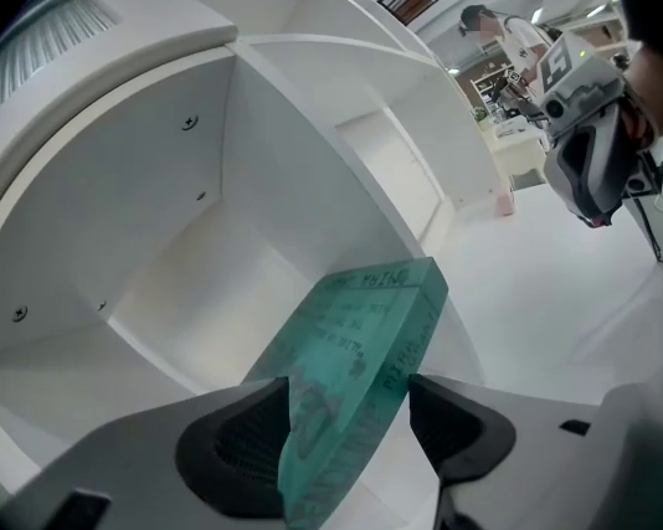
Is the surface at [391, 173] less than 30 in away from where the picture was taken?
Yes.
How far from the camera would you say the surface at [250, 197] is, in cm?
22.9 cm.
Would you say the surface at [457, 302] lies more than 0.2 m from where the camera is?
Yes.
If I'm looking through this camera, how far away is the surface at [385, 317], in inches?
4.0 in.
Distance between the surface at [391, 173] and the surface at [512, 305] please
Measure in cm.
51.0 cm.
